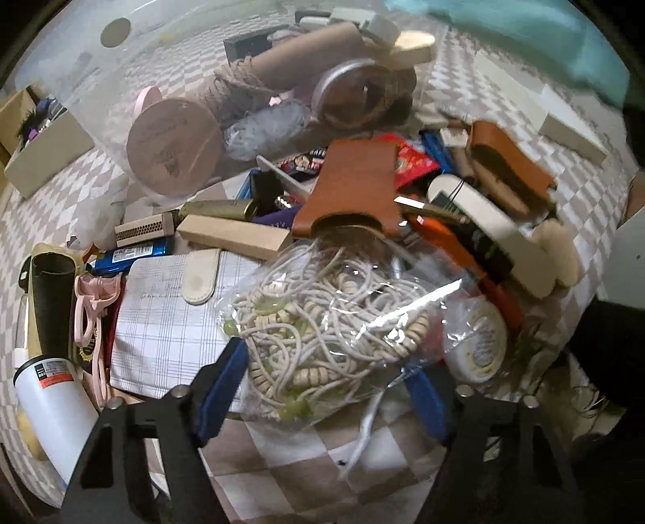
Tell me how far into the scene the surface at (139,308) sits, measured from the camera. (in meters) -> That's 0.144 meters.
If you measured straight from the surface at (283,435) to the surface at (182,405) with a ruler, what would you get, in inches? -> About 3.1 inches apart.
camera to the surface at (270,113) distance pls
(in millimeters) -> Depth: 181 millimeters.
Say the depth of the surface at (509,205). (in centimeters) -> It's about 16.6 centimeters away.
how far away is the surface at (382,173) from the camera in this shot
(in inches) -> Roughly 5.5 inches.
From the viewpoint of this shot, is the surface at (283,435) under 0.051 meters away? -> nope
